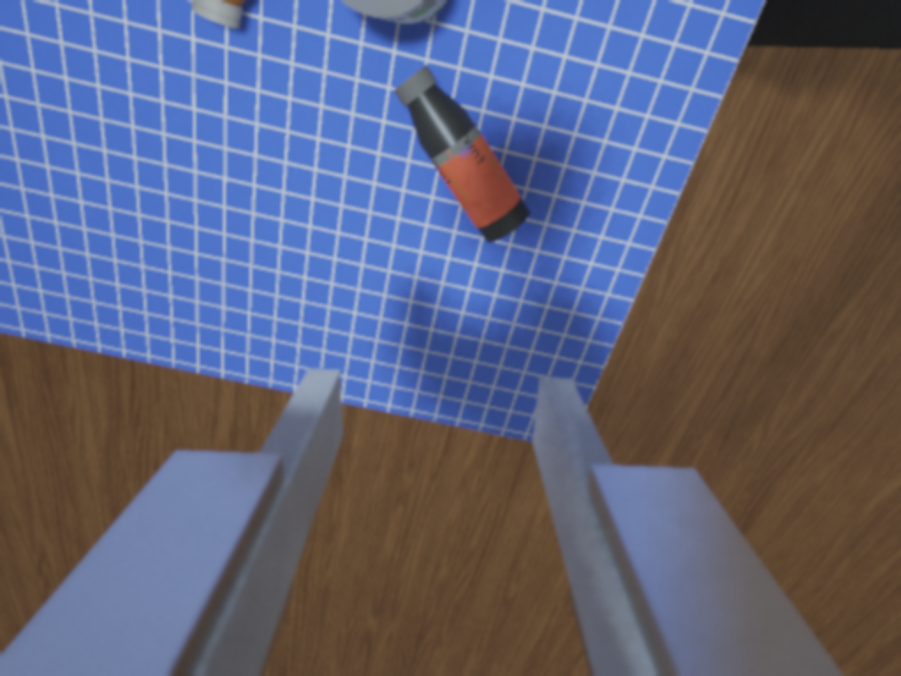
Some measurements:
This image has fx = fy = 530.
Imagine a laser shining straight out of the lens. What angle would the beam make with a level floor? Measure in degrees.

61°

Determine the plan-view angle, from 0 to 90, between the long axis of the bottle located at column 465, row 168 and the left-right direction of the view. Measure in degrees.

55°

